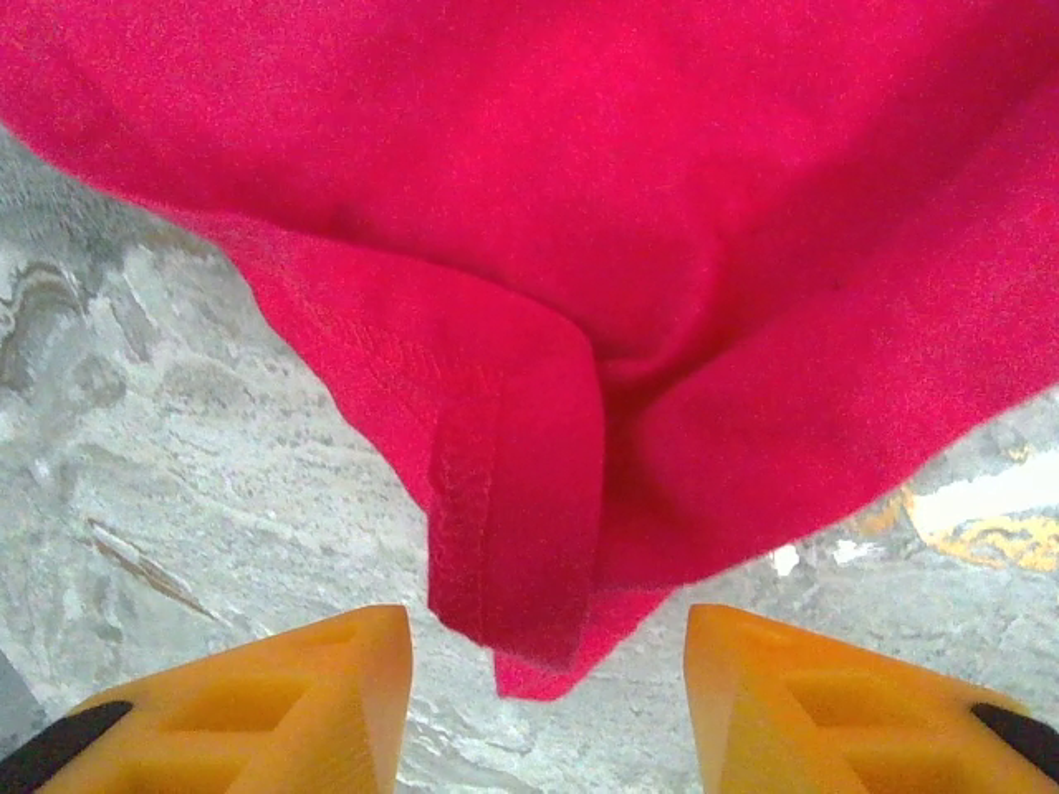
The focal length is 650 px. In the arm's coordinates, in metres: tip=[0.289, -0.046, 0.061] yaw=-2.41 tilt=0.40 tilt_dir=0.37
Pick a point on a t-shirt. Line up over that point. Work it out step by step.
T-shirt: pixel (515, 548)
Going straight down, the gripper lands at: (574, 595)
Gap right in the image ≈ -0.010 m
Gap up in the image ≈ 0.007 m
Image right, in the arm's axes = (cos(yaw), sin(yaw)) = (cos(-2.41), sin(-2.41)) = (-0.744, -0.668)
Image up, in the arm's axes = (-sin(yaw), cos(yaw)) = (0.668, -0.744)
Move = gap right * image right + gap up * image up = -0.010 * (-0.744, -0.668) + 0.007 * (0.668, -0.744) = (0.012, 0.001) m
Target = tip + move = (0.289, -0.046) + (0.012, 0.001) = (0.301, -0.045) m
Distance to move = sqrt(0.012^2 + 0.001^2) = 0.012 m
Already lined up (within 0.02 m)? 0.012 < 0.02, so yes
